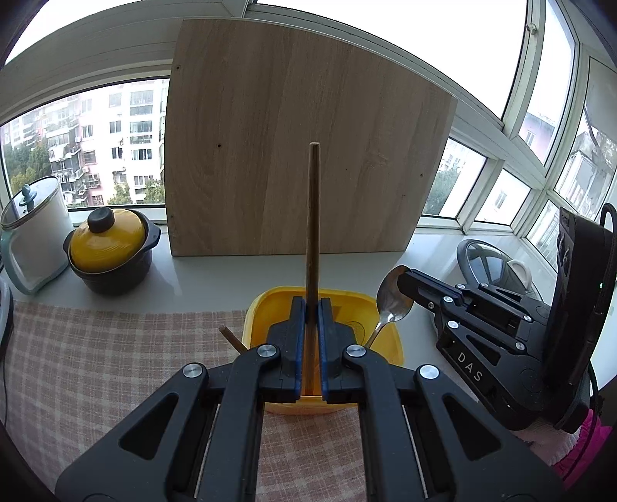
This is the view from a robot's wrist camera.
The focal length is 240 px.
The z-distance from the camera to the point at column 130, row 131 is 33.6 centimetres.
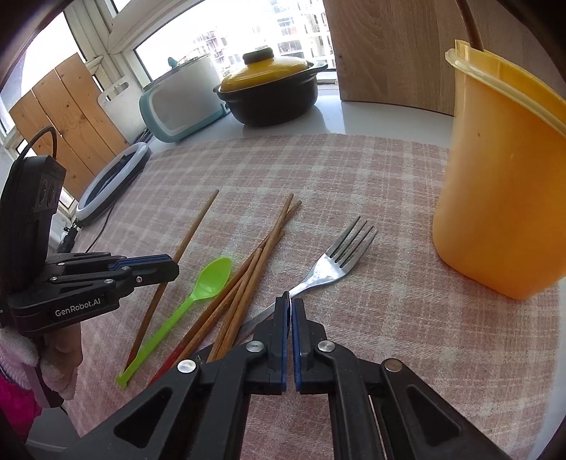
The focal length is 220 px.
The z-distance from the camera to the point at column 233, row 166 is 26.0 centimetres.
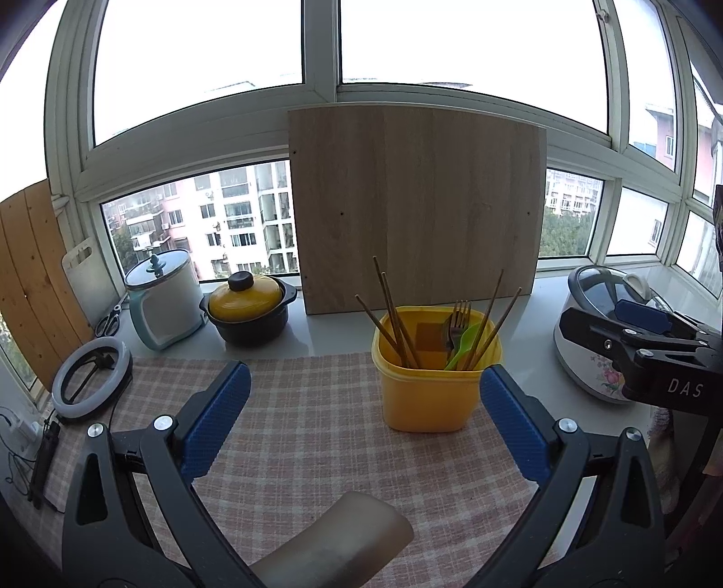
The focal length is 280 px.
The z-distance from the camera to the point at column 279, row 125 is 44.6 centimetres.
